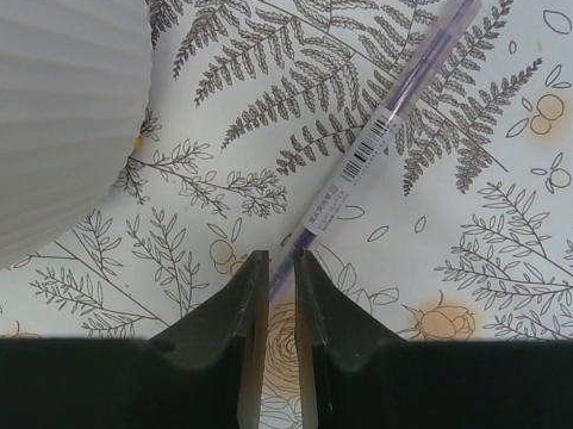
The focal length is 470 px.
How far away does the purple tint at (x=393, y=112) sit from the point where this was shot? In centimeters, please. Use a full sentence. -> From the lens, the purple tint at (x=393, y=112) is about 15.0 cm away.
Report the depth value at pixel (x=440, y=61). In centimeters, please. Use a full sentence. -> The z-distance from the camera to pixel (x=440, y=61) is 14.8 cm.
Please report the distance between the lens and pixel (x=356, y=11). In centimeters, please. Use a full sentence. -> In this image, the depth of pixel (x=356, y=11) is roughly 15.4 cm.
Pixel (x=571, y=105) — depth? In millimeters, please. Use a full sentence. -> Along the camera's viewing axis, pixel (x=571, y=105) is 152 mm out.
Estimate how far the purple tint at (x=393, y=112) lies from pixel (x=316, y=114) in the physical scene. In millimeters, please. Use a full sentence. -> The actual distance between pixel (x=316, y=114) and the purple tint at (x=393, y=112) is close to 27 mm.
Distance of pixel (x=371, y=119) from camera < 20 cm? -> Yes.
